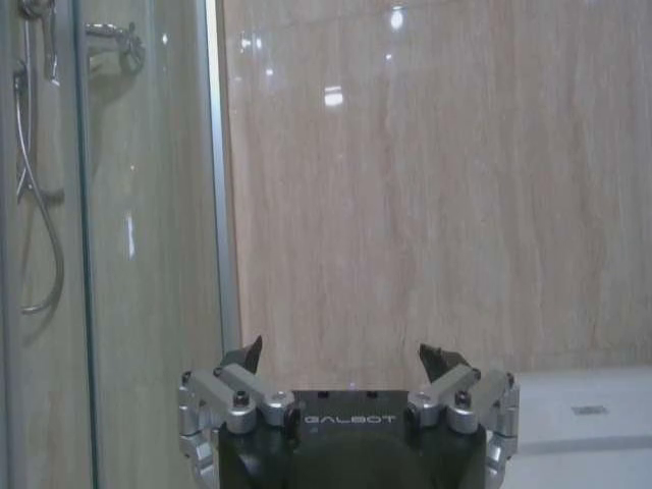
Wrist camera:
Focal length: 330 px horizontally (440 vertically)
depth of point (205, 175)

67.8 cm

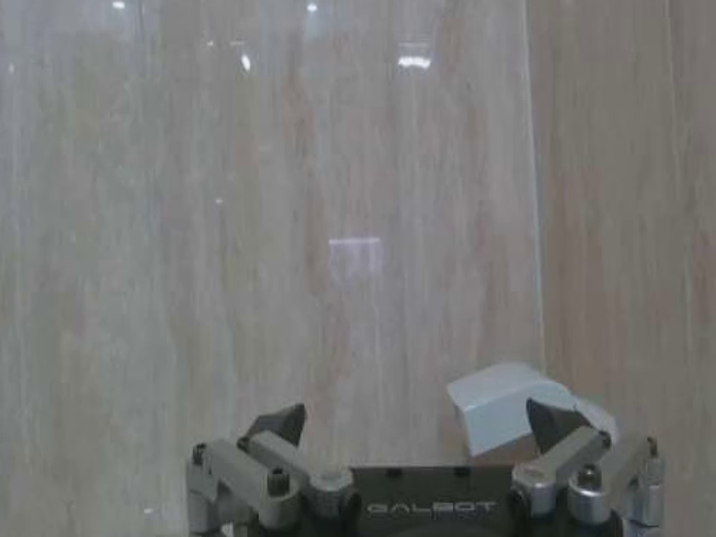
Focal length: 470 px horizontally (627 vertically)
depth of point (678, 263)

35.2 cm

